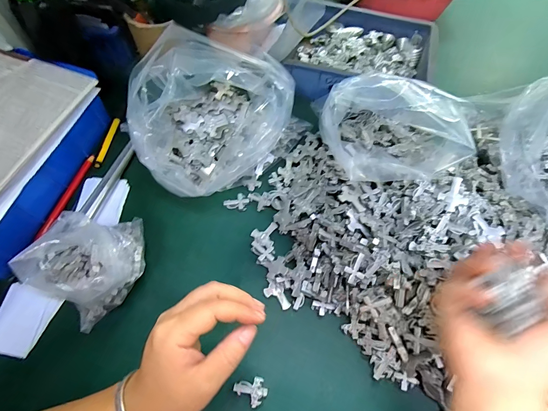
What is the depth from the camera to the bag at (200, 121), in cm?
41.0
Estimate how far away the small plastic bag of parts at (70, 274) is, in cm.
35.5
